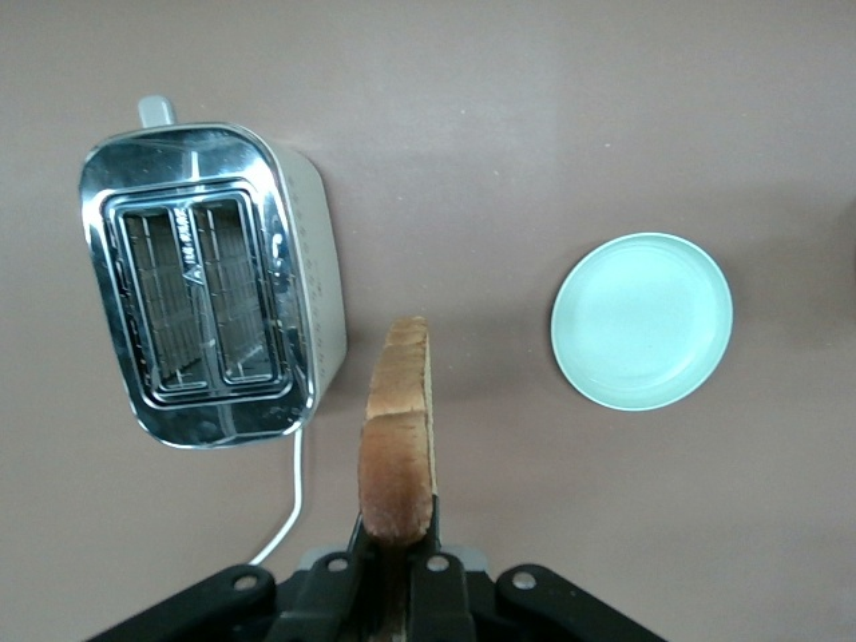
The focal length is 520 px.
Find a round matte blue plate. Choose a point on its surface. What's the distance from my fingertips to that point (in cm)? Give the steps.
Where the fingertips would meet: at (399, 522), depth ~ 16.4 cm
Round matte blue plate: at (644, 313), depth ~ 58.0 cm
Ahead = object depth - fingertip depth = 58.0 - 16.4 = 41.6 cm
Right of the fingertips ~ 24.7 cm
Down from the fingertips ~ -7.6 cm
Distance = sqrt(ahead**2 + right**2 + down**2) = sqrt(41.6**2 + 24.7**2 + (-7.6)**2) = 49.0 cm
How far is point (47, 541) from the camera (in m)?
0.637
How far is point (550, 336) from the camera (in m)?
0.589
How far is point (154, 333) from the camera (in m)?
0.401
